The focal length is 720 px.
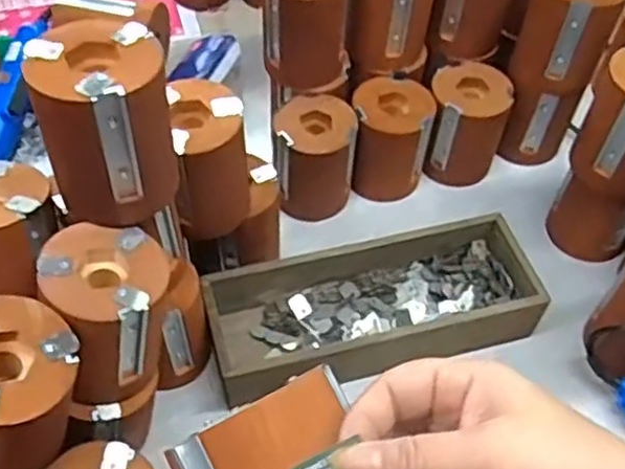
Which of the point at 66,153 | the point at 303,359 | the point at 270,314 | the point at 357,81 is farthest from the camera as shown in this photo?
the point at 357,81

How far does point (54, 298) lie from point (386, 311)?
31.3cm

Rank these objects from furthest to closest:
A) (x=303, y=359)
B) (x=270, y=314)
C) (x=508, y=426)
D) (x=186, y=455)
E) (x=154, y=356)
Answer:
1. (x=270, y=314)
2. (x=303, y=359)
3. (x=154, y=356)
4. (x=186, y=455)
5. (x=508, y=426)

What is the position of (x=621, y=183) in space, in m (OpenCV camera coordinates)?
(0.261, -0.042, 0.619)

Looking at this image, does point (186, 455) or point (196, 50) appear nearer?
point (186, 455)

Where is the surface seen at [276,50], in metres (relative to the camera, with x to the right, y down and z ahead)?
(-0.034, -0.172, 0.682)

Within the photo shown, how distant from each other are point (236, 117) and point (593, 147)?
306mm

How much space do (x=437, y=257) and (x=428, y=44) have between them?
0.217m

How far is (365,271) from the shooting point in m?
0.667

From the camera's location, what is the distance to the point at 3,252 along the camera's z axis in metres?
0.457

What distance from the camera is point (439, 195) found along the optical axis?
77.5 centimetres

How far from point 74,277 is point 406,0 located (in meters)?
0.403

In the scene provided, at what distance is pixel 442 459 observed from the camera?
0.239m

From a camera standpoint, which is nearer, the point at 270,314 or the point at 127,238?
the point at 127,238

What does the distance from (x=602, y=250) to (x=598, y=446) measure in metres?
0.502

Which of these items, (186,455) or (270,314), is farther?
(270,314)

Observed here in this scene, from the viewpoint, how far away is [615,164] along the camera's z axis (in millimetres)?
608

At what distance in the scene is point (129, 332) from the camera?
0.441m

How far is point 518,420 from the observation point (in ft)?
0.801

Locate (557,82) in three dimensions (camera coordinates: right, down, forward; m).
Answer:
(0.232, -0.144, 0.698)

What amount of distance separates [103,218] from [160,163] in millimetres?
51

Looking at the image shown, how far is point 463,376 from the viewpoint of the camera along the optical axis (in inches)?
10.55

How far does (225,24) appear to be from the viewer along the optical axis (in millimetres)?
933
